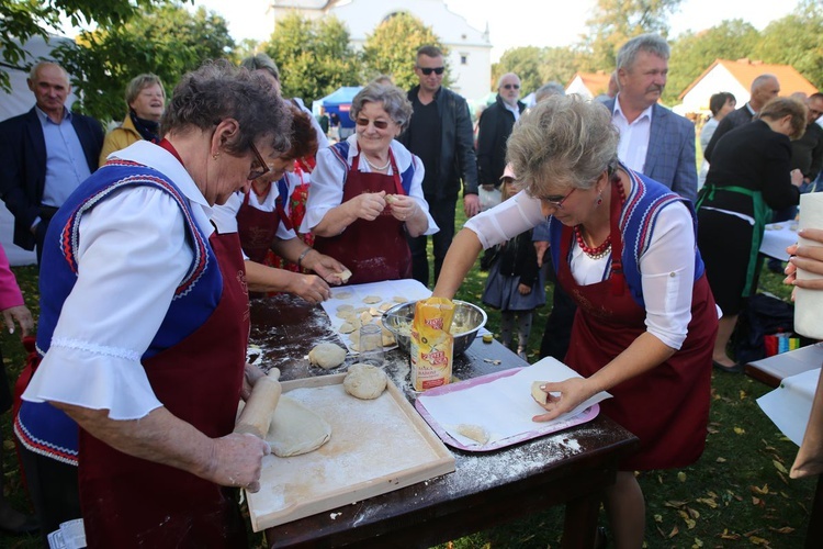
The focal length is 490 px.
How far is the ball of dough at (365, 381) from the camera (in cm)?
170.8
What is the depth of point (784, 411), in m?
2.04
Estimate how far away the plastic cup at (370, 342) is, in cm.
214.5
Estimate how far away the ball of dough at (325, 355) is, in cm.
198.9
